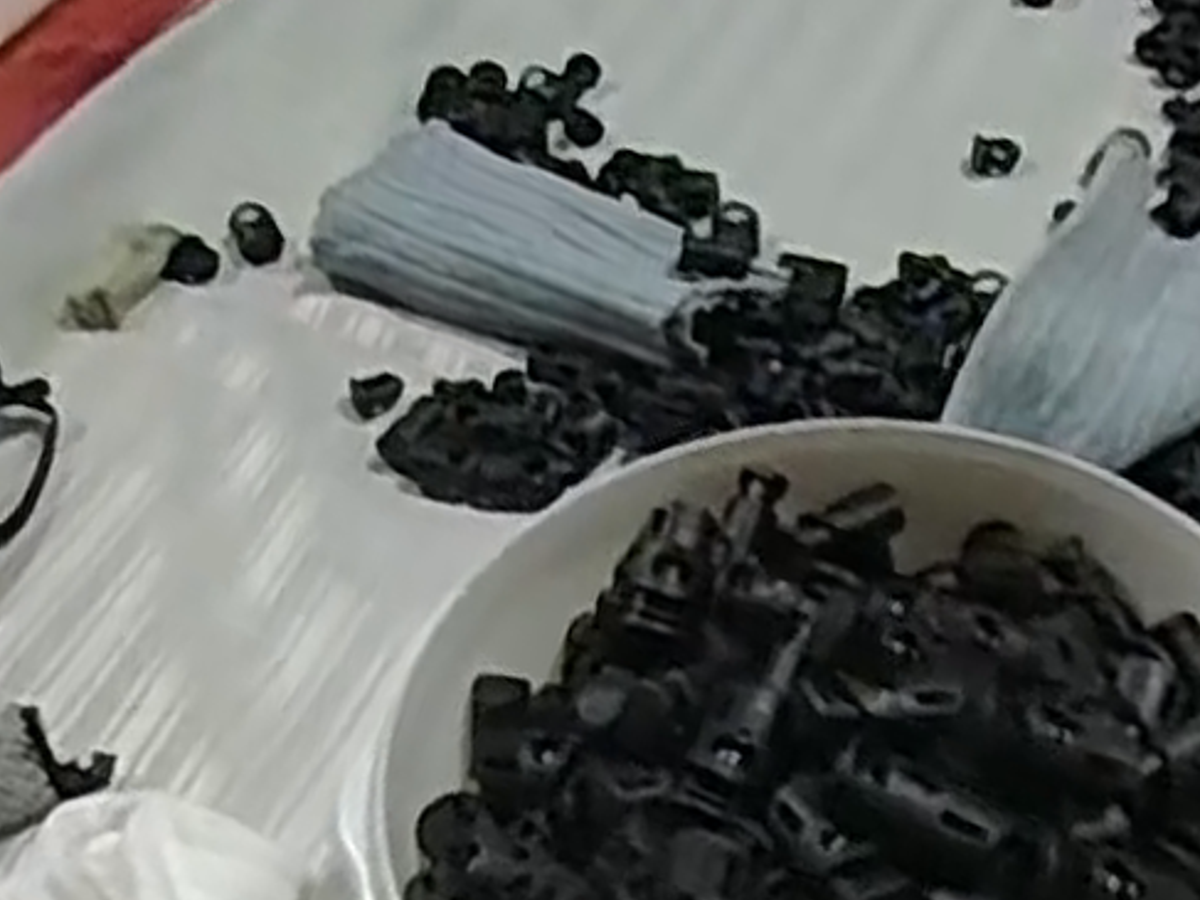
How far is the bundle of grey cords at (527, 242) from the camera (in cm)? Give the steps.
Endpoints: (319, 203), (668, 353)
Actual size: about 10.4 cm
Apparent size = sqrt((668 - 319)^2 + (353 - 203)^2) = 380 px
Focal length: about 1780 px
Depth = focal length * actual size / apparent size = 1780 * 10.4 / 380 = 48.7 cm
